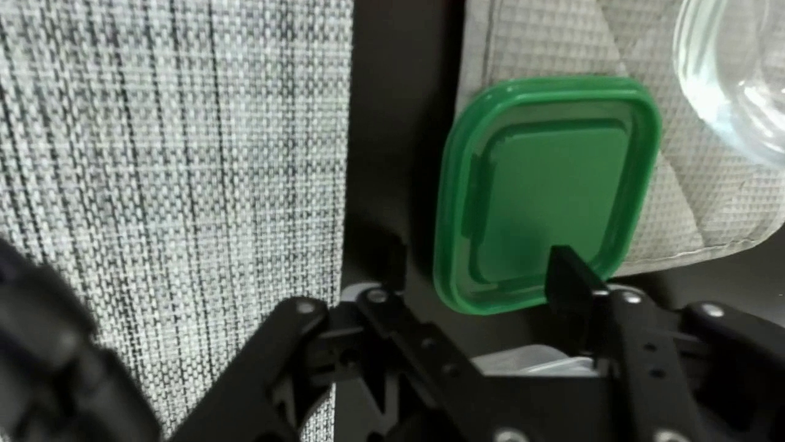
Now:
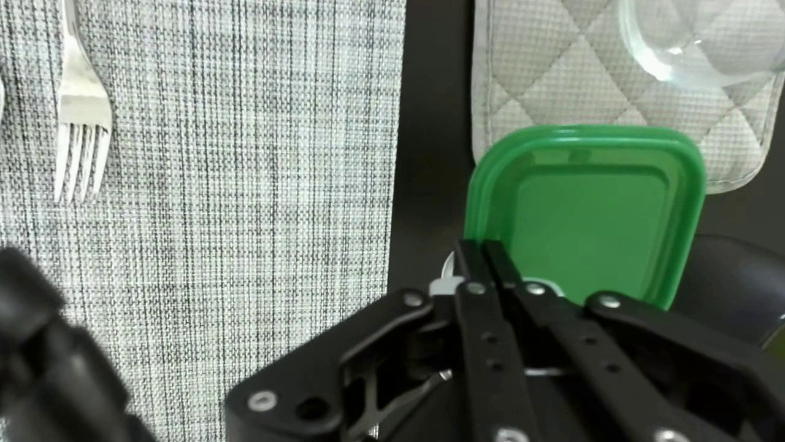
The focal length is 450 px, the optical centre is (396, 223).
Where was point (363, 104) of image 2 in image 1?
[276, 191]
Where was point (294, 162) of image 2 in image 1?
[157, 298]
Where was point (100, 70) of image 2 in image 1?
out of view
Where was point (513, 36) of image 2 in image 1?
[529, 66]
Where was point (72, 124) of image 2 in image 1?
out of view
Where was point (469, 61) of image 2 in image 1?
[456, 105]
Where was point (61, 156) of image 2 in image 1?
out of view
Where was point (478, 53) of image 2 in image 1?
[471, 95]
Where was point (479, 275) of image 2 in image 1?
on the gripper
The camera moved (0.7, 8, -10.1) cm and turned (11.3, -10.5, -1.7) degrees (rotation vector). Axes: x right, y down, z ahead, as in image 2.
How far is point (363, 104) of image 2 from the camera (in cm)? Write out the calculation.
In image 1: (276, 191)
Lens distortion: small
With the camera's turn undone = (276, 191) rotated by (-11.3, 10.5, 1.7) degrees = (361, 278)
Parallax in y = 278 − 104 = 174 px
Pixels from centre = 278 − 223 = 55 px
Depth = (focal length × move down − pixels from centre × move ahead) ÷ parallax = (450 × 8 − 55 × (-10.1)) ÷ 174 = (3600 − (-555.5)) ÷ 174 = 4155.5 ÷ 174 = 23.9 cm
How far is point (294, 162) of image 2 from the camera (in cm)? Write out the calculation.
In image 1: (157, 298)
Lens distortion: small
With the camera's turn undone = (157, 298) rotated by (-11.3, 10.5, 1.7) degrees = (242, 378)
Parallax in y = 378 − 162 = 216 px
Pixels from centre = 378 − 223 = 155 px
Depth = (focal length × move down − pixels from centre × move ahead) ÷ parallax = (450 × 8 − 155 × (-10.1)) ÷ 216 = (3600 − (-1565.5)) ÷ 216 = 5165.5 ÷ 216 = 23.9 cm
